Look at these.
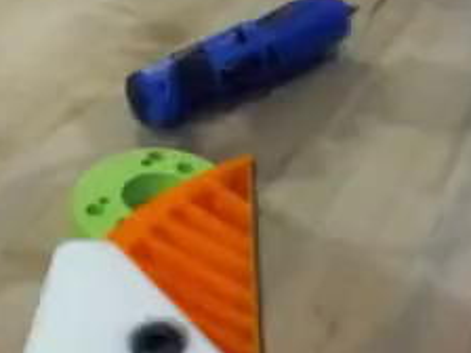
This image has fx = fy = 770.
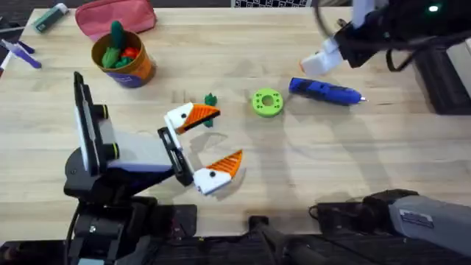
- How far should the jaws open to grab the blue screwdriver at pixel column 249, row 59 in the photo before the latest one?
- 5.1 cm
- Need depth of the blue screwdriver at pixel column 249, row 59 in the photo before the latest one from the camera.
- 51.7 cm
